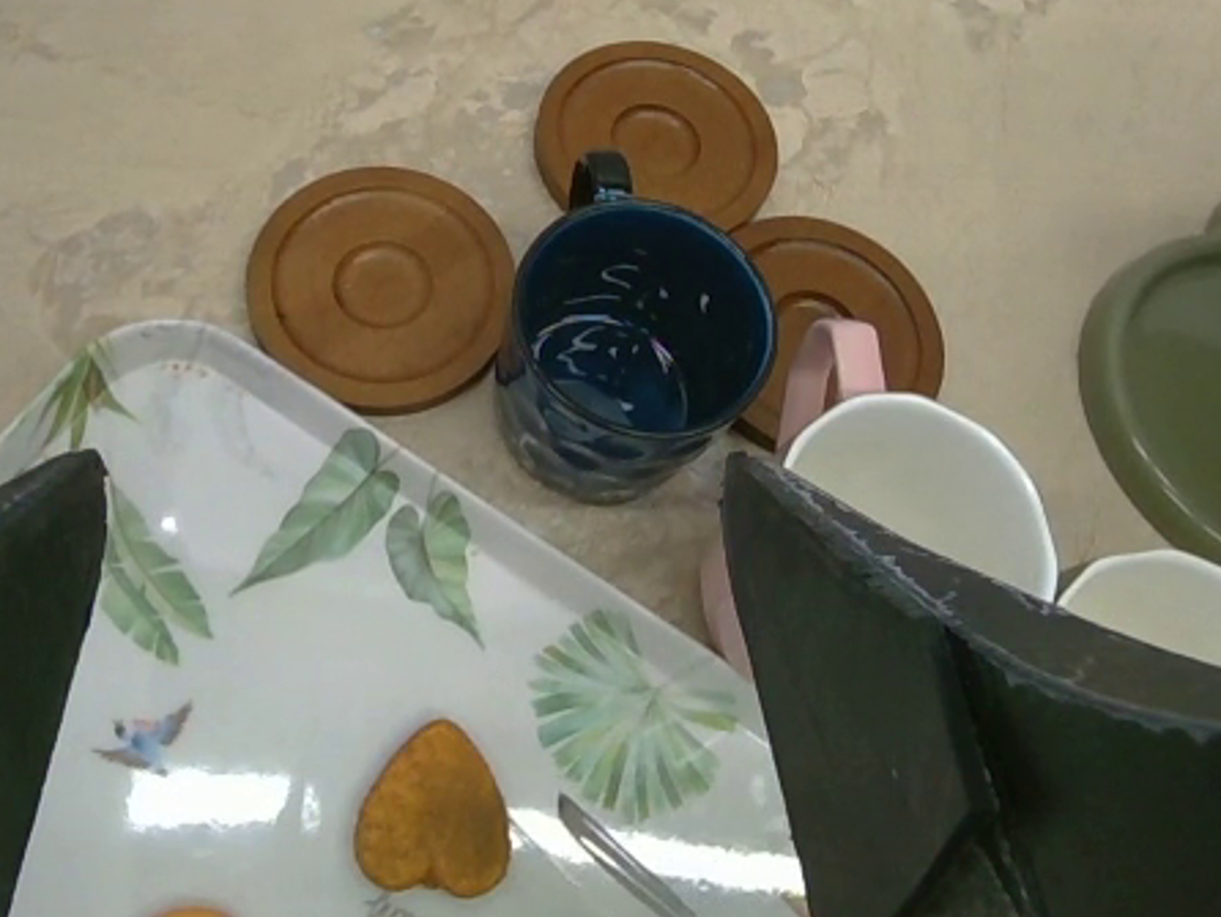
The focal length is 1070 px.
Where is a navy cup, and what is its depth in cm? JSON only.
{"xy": [636, 349], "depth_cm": 41.2}
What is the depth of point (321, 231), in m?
0.441
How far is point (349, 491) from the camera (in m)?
0.398
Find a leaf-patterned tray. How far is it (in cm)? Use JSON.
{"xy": [307, 595], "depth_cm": 38.0}
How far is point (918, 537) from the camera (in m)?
0.333
